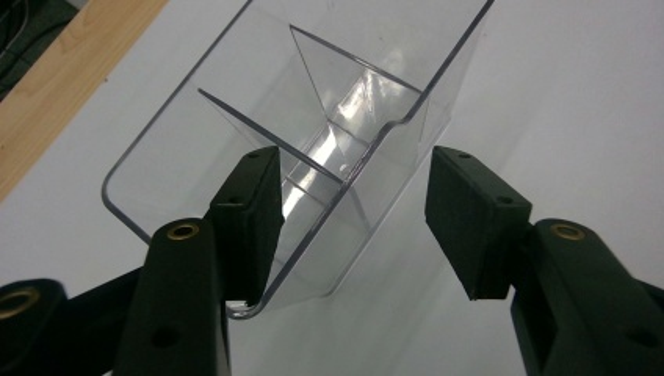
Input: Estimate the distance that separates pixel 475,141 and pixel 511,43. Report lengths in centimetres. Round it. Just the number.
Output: 7
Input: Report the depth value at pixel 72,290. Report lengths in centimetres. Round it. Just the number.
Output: 21
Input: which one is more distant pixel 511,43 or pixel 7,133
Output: pixel 7,133
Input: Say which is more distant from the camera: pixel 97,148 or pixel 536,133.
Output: pixel 97,148
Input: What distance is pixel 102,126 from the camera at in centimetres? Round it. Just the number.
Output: 24
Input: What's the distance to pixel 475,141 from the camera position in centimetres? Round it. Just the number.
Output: 19
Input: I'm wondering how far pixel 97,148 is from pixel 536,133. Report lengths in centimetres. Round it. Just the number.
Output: 28
